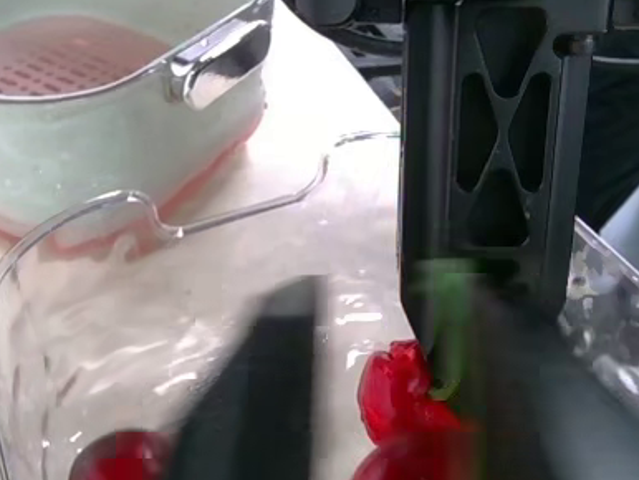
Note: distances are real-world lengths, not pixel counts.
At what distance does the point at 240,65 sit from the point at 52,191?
0.258 feet

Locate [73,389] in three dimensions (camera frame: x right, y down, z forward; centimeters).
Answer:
(-7.5, 4.6, 20.0)

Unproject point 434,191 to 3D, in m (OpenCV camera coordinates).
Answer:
(0.018, -0.007, 0.099)

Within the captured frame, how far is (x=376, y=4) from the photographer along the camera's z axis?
0.091 metres

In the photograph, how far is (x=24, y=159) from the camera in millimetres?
203

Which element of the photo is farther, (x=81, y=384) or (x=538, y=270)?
(x=81, y=384)

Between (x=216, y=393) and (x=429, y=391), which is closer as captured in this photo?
(x=216, y=393)

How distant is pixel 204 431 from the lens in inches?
2.72

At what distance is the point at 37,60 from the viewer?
31.1cm

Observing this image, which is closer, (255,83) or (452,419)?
(452,419)

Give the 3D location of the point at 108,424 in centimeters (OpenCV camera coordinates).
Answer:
(-6.3, 5.5, 19.4)

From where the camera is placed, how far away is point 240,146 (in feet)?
1.001

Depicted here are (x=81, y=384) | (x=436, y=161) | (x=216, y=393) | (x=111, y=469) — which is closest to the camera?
(x=216, y=393)

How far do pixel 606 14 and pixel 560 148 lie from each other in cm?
1.9

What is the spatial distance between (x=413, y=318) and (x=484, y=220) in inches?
0.76

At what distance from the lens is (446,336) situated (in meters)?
0.103

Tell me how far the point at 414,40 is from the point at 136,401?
0.150 m

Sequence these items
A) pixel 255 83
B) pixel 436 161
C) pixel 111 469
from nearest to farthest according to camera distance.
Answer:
pixel 436 161 < pixel 111 469 < pixel 255 83

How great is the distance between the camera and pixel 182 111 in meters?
0.233

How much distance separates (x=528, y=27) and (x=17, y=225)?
19.2 cm

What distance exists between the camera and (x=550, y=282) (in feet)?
0.329

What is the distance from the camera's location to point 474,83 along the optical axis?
93 mm

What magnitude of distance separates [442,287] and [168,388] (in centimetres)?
12.9
